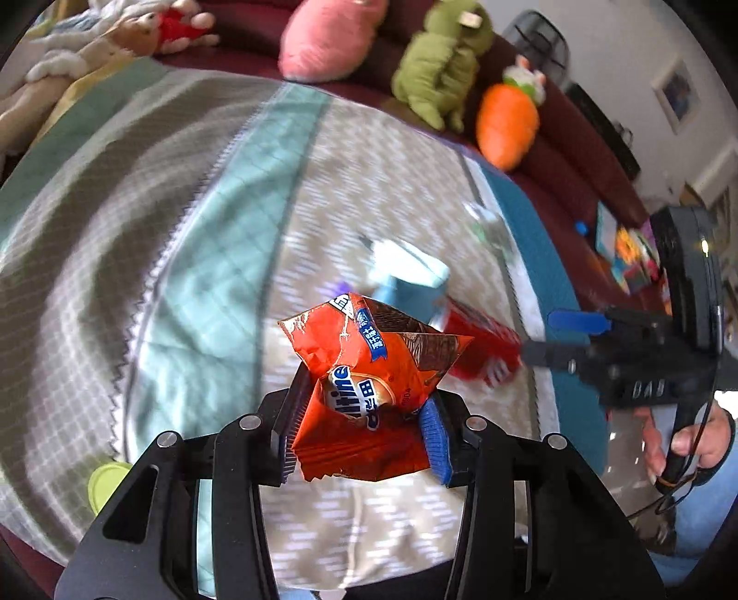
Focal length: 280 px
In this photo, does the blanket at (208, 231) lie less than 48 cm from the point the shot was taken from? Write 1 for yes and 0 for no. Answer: 1
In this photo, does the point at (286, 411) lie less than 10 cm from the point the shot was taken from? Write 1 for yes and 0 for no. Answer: 1
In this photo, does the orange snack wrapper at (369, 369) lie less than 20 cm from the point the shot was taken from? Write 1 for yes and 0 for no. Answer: 1
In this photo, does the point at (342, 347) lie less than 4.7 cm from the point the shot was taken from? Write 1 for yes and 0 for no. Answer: 0
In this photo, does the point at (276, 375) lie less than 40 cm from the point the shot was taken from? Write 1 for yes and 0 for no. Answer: 1
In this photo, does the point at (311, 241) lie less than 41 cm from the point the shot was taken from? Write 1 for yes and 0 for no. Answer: 1
